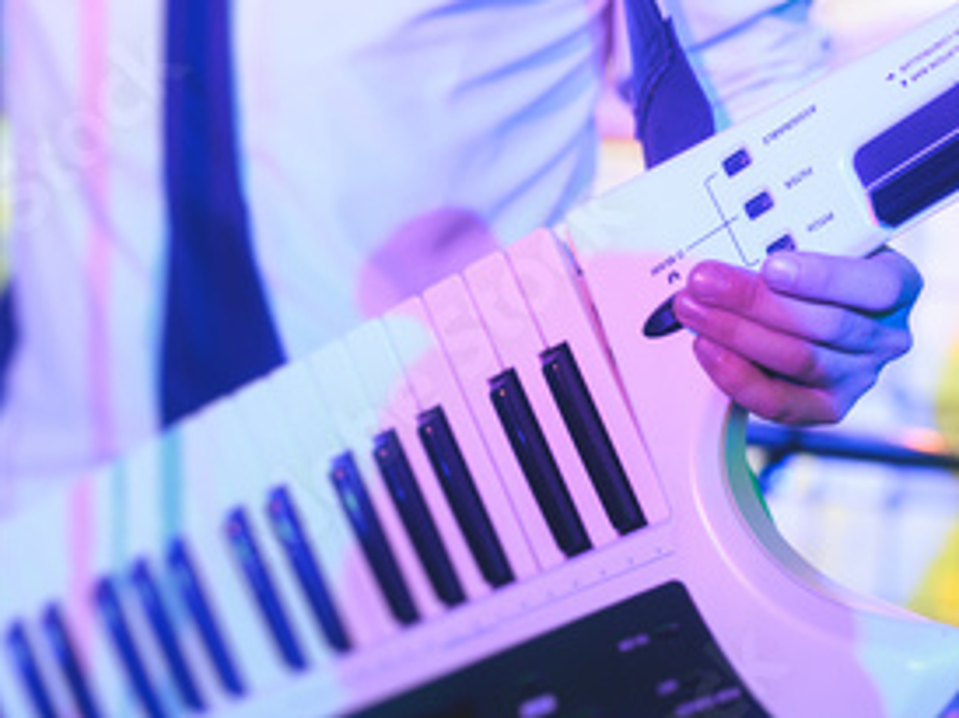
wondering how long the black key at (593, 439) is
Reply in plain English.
Physically, the black key at (593, 439) is about 3 in in length.
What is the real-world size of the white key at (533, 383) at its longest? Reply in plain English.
The longest side of the white key at (533, 383) is approximately 5 in.
